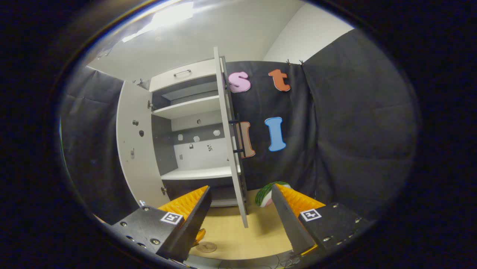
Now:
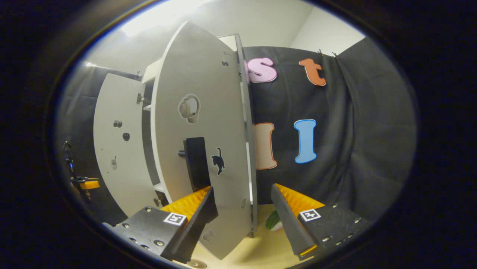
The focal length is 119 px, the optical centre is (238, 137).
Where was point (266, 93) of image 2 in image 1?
[243, 100]
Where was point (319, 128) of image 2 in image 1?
[285, 123]
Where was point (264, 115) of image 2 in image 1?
[242, 116]
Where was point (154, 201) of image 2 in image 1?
[161, 190]
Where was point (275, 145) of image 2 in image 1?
[252, 138]
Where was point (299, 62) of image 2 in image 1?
[269, 74]
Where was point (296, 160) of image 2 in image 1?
[270, 148]
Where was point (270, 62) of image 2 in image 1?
[246, 76]
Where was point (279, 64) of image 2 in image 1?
[252, 76]
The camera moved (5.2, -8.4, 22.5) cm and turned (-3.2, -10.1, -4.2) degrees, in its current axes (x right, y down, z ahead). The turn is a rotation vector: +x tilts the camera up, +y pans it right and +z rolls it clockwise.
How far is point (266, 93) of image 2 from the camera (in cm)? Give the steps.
Match in image 1: (243, 100)
Lens distortion: too large to triangulate
Depth by eye ~ 67.5 cm
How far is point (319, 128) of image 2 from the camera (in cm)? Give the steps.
Match in image 1: (285, 123)
Lens distortion: too large to triangulate
Depth by eye ~ 64.2 cm
